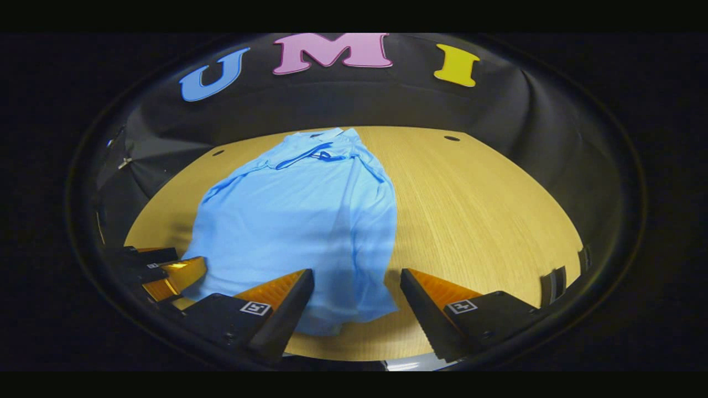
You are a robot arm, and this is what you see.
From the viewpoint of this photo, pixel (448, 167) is 315 mm away.
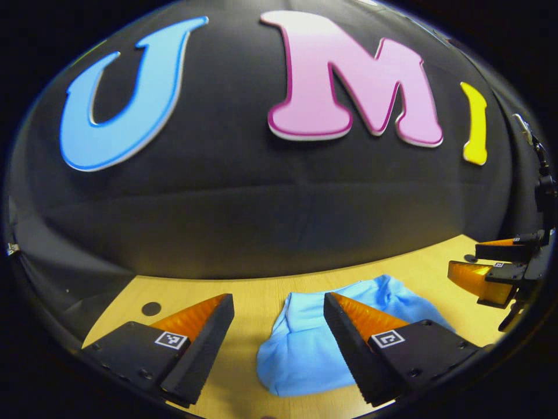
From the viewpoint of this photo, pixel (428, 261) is 360 mm away.
